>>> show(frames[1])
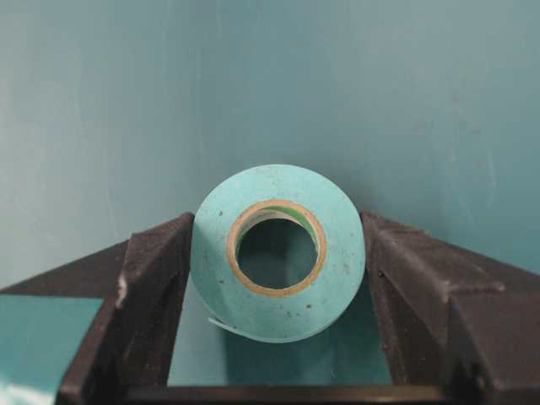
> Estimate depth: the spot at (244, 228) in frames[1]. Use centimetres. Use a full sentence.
The camera sees the spot at (244, 228) in frames[1] at a depth of 16.9 centimeters.
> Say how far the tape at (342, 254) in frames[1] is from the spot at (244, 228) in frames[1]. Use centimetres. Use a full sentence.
A string stretched from the tape at (342, 254) in frames[1] to the spot at (244, 228) in frames[1] would measure 3.2 centimeters.
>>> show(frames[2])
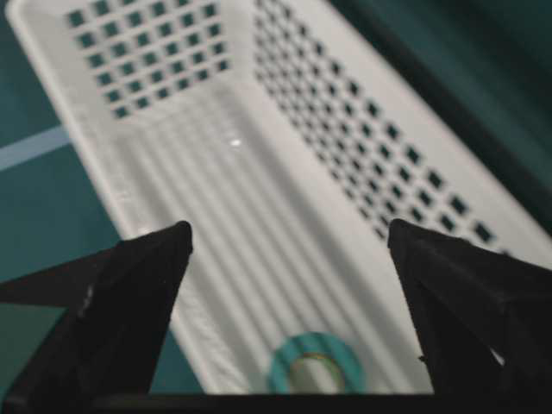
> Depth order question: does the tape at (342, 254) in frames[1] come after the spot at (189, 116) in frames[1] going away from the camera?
no
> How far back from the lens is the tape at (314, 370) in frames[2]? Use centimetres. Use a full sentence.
The tape at (314, 370) in frames[2] is at a depth of 31.4 centimeters.
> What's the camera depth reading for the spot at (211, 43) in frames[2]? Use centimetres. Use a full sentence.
Measured from the camera, the spot at (211, 43) in frames[2] is 37.0 centimeters away.
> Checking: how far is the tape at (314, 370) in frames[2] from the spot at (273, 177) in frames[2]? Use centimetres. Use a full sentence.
From the tape at (314, 370) in frames[2] to the spot at (273, 177) in frames[2] it is 12.9 centimeters.
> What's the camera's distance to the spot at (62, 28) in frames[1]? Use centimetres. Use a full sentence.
The depth of the spot at (62, 28) in frames[1] is 20.8 centimeters.
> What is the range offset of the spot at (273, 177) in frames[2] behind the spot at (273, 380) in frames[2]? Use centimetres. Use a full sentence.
The depth gap between the spot at (273, 380) in frames[2] and the farther spot at (273, 177) in frames[2] is 6.0 centimeters.
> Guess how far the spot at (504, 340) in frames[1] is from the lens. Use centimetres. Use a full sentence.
The distance between the camera and the spot at (504, 340) in frames[1] comes out to 7.8 centimeters.
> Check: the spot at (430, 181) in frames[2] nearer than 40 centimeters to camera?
yes
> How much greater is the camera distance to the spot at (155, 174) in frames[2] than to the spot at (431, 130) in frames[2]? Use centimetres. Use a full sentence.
From the viewpoint, the spot at (155, 174) in frames[2] is farther than the spot at (431, 130) in frames[2] by approximately 13.4 centimeters.
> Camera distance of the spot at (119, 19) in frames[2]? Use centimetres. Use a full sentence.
From where the picture was taken, the spot at (119, 19) in frames[2] is about 32.4 centimeters away.
